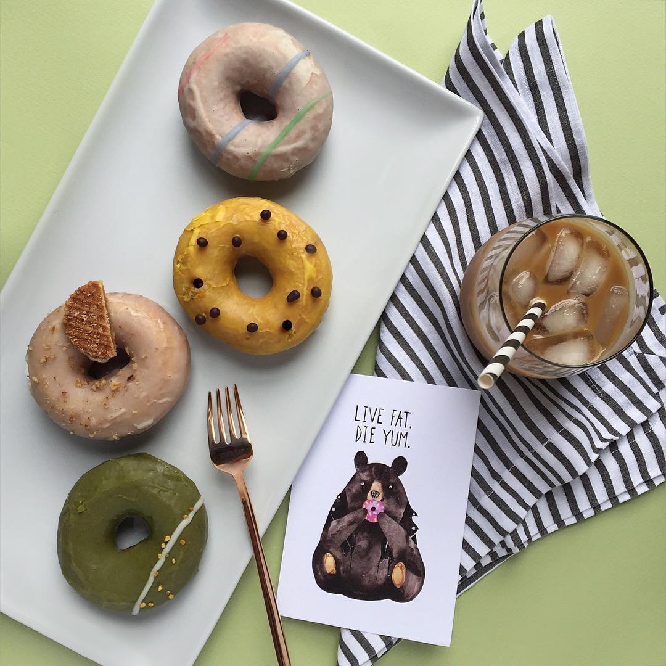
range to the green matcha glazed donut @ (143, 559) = 20.8 in
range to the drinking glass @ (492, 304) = 19.5 in
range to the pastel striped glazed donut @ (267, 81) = 20.5 in
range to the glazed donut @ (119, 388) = 20.4 in
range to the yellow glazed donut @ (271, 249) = 20.5 in
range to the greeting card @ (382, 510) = 21.7 in
